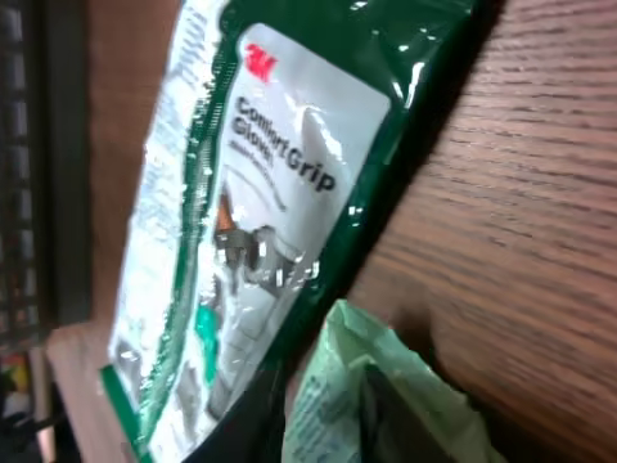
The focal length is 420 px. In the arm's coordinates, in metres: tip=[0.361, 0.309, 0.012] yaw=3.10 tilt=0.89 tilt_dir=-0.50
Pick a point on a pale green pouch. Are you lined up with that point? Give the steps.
Pale green pouch: at (359, 342)
Going straight down, the gripper lands at: (328, 381)
Error right in the image: about 0.004 m
Error up in the image: about 0.008 m
Image right, in the arm's axes = (cos(yaw), sin(yaw)) = (cos(3.10), sin(3.10)) = (-0.999, 0.042)
Image up, in the arm's axes = (-sin(yaw), cos(yaw)) = (-0.042, -0.999)
Move = error right * image right + error up * image up = 0.004 * (-0.999, 0.042) + 0.008 * (-0.042, -0.999) = (-0.004, -0.008) m
Goal = tip + move = (0.361, 0.309) + (-0.004, -0.008) = (0.357, 0.301) m
Distance to move = sqrt((-0.004)^2 + (-0.008)^2) = 0.009 m
Lined up (within 0.02 m)? 0.009 < 0.02, so yes
